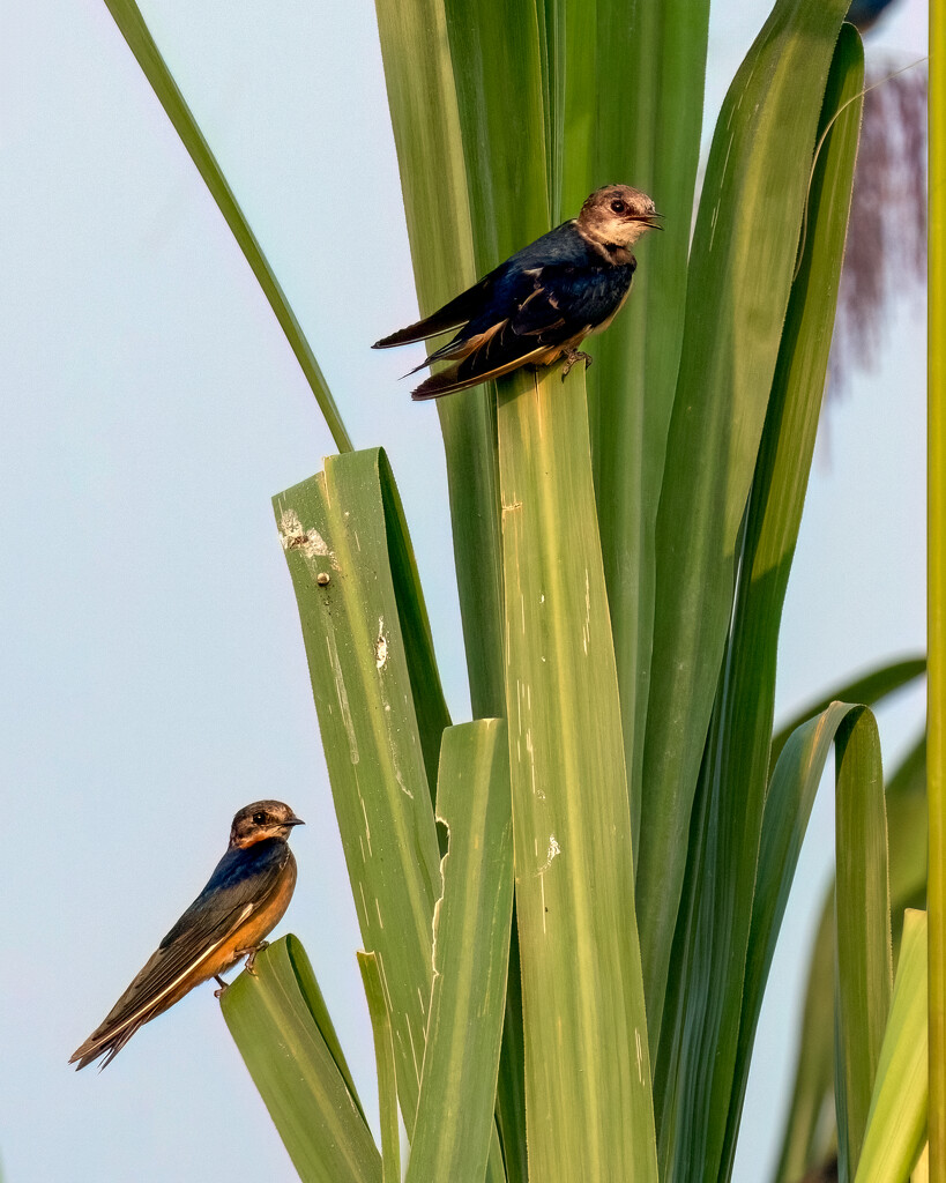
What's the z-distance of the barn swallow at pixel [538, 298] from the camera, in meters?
Roughly 0.881 m
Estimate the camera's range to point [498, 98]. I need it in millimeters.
Roughly 938 mm
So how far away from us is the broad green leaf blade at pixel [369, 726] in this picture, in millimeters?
Roughly 803 mm
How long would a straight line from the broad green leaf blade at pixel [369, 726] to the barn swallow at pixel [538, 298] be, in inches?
Roughly 9.0 in
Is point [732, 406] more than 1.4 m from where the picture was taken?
No
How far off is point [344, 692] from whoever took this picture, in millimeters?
Roughly 809 mm
